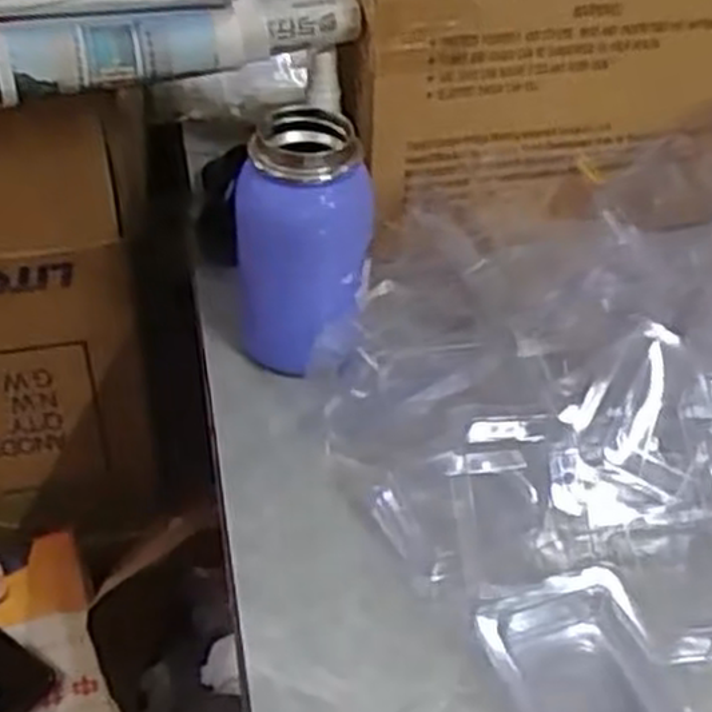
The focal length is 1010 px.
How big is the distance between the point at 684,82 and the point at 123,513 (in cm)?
57.2

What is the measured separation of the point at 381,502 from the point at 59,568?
0.408 meters

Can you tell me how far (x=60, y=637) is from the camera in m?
0.775

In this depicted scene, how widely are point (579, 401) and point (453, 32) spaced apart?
23.4cm

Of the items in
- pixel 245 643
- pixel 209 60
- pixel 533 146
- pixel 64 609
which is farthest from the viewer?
pixel 64 609

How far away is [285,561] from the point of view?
0.503 m

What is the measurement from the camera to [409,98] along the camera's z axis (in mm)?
614

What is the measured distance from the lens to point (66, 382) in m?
0.795

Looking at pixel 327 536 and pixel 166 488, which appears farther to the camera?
pixel 166 488

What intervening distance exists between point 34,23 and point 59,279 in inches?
8.70

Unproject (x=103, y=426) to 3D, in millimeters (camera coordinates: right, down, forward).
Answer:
(-204, 57, 831)

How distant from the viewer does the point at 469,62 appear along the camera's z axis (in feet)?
1.994

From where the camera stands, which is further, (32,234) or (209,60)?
(32,234)

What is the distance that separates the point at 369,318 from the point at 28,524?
0.435 metres

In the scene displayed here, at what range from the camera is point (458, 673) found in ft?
1.488

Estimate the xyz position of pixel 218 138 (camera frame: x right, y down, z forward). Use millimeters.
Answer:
(-107, -170, 796)

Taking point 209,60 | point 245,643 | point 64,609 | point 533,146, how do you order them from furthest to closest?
point 64,609 > point 533,146 > point 209,60 > point 245,643

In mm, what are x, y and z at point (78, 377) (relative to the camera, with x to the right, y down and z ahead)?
(-214, 17, 793)

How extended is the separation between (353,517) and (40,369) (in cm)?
36.1

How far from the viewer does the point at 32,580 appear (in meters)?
0.815

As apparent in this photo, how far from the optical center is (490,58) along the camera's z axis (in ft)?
2.003

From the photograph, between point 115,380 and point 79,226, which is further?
point 115,380

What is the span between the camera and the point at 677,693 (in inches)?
17.55
